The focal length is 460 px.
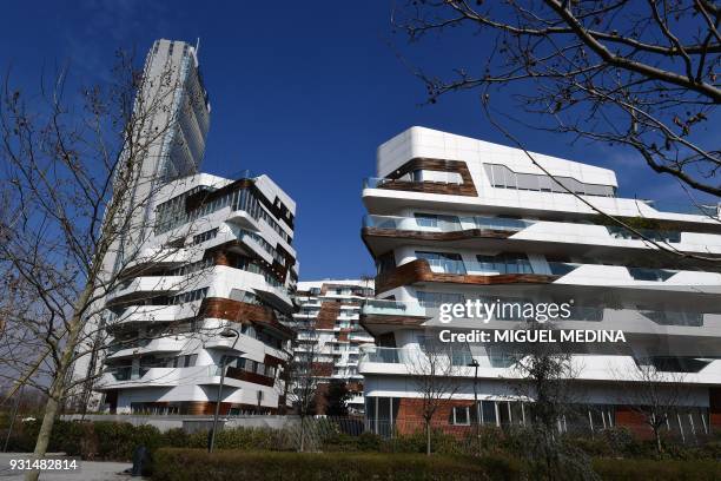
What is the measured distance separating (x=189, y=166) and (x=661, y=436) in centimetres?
2455

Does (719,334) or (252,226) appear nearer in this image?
(719,334)

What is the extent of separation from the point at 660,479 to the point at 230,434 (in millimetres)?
16138

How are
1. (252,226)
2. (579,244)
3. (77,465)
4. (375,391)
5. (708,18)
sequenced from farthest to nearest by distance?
(252,226) → (579,244) → (375,391) → (77,465) → (708,18)

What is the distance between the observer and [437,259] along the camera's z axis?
89.4 ft

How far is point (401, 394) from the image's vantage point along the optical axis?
78.7 feet

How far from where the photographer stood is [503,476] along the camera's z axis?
40.6 feet

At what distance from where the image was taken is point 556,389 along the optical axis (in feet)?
60.1

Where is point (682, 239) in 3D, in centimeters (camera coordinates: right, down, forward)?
(2037, -4, 2900)

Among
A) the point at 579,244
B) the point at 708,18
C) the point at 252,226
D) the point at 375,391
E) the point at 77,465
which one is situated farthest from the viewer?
the point at 252,226

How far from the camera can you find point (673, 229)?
31859mm

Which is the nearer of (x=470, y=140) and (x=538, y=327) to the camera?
(x=538, y=327)

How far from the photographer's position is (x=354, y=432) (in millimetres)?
24078

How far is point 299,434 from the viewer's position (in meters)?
21.5

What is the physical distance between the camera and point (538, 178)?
31.9 metres

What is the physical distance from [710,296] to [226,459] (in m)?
30.1

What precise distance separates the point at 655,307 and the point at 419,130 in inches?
755

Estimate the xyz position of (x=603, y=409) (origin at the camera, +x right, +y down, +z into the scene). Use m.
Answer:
(13.40, 9.31, 25.27)

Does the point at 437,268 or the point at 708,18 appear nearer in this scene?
the point at 708,18

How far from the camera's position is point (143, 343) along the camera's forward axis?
33.6 meters

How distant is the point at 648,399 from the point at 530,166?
15.7 meters

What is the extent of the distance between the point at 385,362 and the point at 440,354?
3025 mm

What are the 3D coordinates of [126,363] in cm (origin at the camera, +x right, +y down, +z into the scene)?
(-1919, 1010, 3762)
